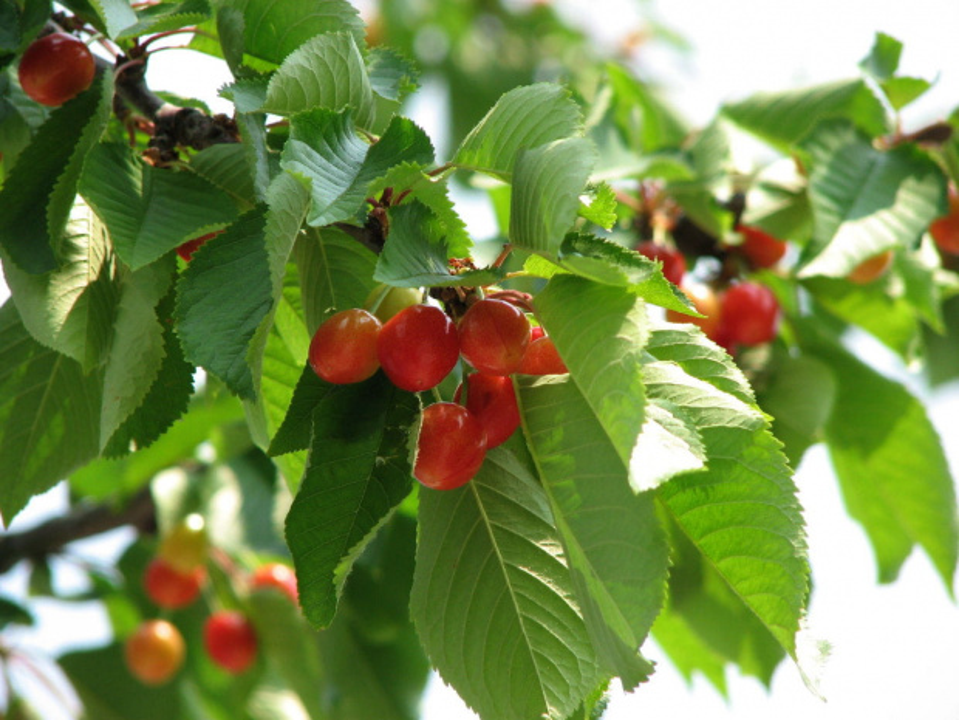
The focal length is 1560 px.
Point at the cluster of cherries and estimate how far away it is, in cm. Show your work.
Pixel: (430, 361)
Endpoints: (322, 324), (517, 408)
Size in pixels = √((517 - 322)² + (408 - 324)²) = 212 px
Physical size ≈ 5.2 cm
Depth = focal length · physical size / size in pixels = 1560 · 5.2 / 212 = 38.3 cm
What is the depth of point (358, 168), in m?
0.374
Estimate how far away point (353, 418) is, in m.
0.394
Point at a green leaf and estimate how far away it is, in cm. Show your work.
Pixel: (599, 522)
Endpoints: (549, 380), (648, 674)
Size in pixels = √((648 - 549)² + (674 - 380)²) = 310 px
Physical size ≈ 7.3 cm
Depth = focal length · physical size / size in pixels = 1560 · 7.3 / 310 = 36.7 cm
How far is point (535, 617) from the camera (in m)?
0.397
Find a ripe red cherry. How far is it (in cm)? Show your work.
Pixel: (449, 446)
Endpoints: (441, 488), (455, 403)
Size in pixels = √((455 - 441)² + (488 - 403)²) = 86 px
Physical size ≈ 2.1 cm
Depth = focal length · physical size / size in pixels = 1560 · 2.1 / 86 = 38.1 cm
